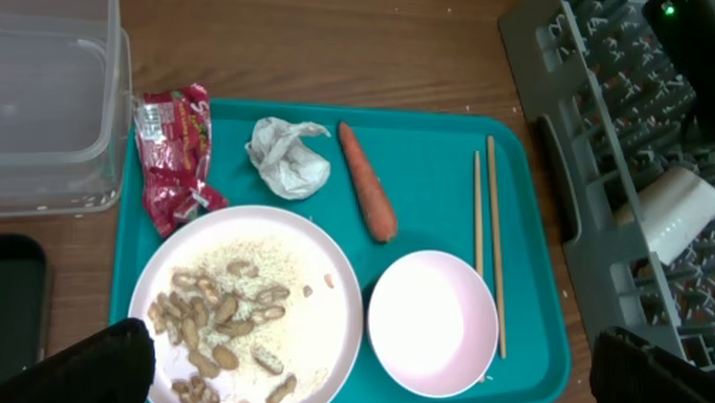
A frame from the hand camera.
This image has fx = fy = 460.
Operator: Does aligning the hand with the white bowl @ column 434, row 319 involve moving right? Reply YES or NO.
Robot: YES
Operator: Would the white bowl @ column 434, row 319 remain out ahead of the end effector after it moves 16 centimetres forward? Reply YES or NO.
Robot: YES
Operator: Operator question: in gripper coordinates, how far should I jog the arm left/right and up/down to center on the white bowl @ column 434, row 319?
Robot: right 5.7 centimetres and down 23.4 centimetres
